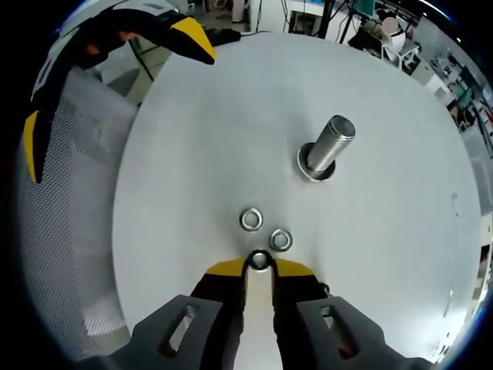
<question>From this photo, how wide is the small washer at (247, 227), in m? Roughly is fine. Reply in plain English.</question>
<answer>The width of the small washer at (247, 227) is 0.02 m.</answer>
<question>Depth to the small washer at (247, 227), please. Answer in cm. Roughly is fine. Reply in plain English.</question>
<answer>The small washer at (247, 227) has a depth from the camera of 13 cm.</answer>
